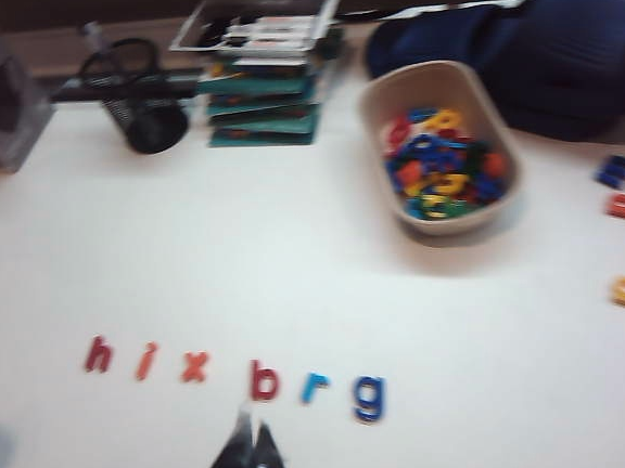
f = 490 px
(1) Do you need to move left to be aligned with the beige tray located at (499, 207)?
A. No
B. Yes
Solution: A
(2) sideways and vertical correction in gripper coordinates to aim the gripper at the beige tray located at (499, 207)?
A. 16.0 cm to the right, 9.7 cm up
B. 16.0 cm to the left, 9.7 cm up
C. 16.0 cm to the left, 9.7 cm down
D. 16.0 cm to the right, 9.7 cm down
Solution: D
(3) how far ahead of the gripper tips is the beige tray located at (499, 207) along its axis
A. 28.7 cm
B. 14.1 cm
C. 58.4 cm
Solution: A
